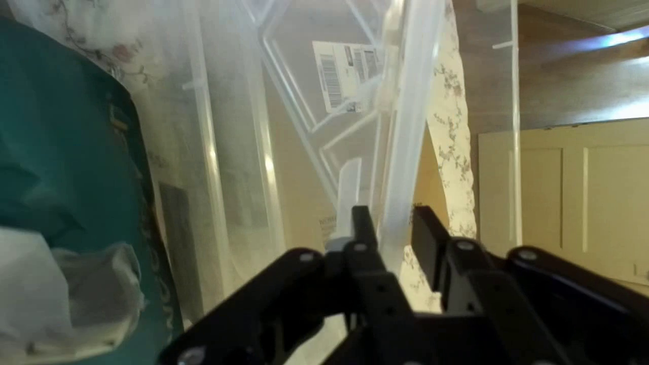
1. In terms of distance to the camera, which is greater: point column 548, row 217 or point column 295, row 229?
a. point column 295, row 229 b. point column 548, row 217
b
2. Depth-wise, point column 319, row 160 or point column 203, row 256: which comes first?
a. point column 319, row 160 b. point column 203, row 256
b
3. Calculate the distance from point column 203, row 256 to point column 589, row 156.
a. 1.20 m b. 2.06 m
b
